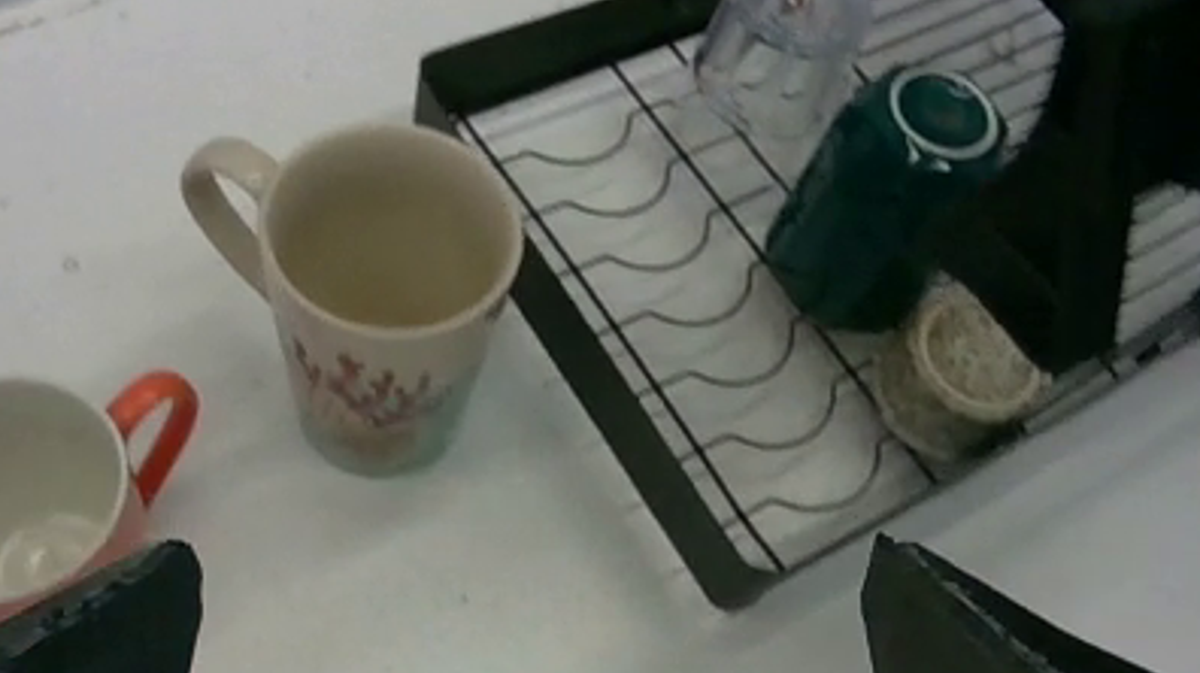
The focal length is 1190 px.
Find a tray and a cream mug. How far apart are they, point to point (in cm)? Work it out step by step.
Tray: at (731, 407), depth ≈ 56.5 cm
Cream mug: at (380, 253), depth ≈ 47.7 cm
Gap in the image plane ≈ 16.4 cm
Depth gap = 56.5 − 47.7 = 8.8 cm
Distance = √(gap in the image plane² + depth gap²) = √(16.4² + 8.8²) = 18.6 cm
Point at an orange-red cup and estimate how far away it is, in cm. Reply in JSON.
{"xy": [10, 495], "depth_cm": 43.2}
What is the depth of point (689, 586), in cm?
52.5
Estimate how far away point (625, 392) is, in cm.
49.4
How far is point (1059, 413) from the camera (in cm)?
56.2
